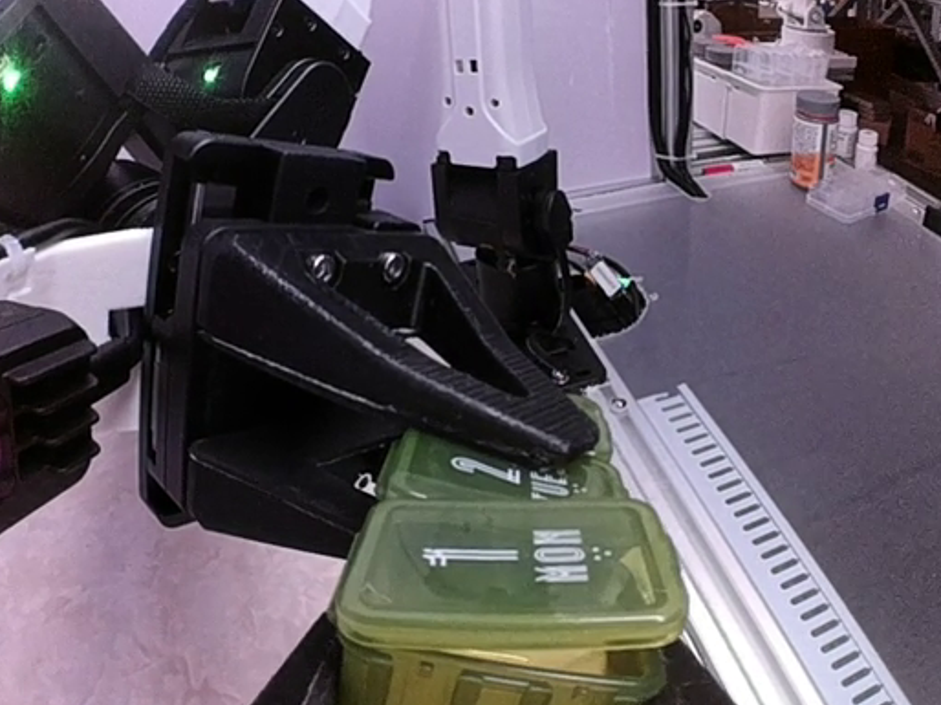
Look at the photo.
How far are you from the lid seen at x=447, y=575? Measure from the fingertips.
30 mm
